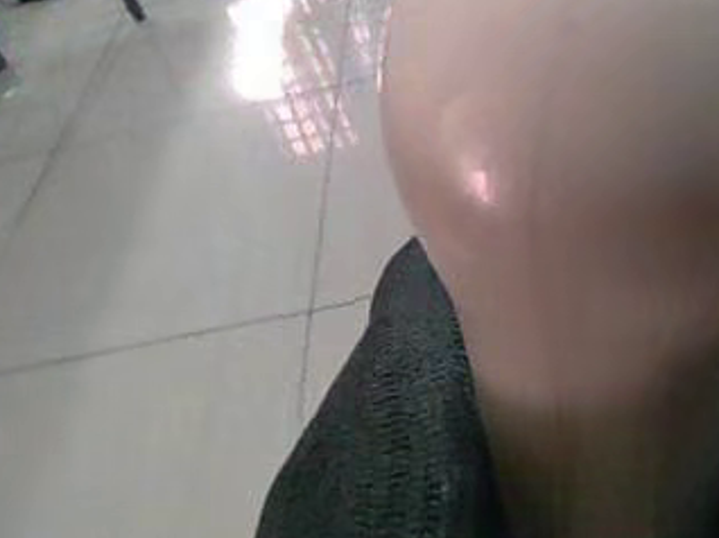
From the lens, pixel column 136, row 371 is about 1.14 m away.
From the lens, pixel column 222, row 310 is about 1.16 m away.
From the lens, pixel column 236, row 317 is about 1.15 m away.
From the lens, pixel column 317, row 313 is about 1.10 m away.
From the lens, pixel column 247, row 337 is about 1.12 m away.
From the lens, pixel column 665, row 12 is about 0.07 m away.
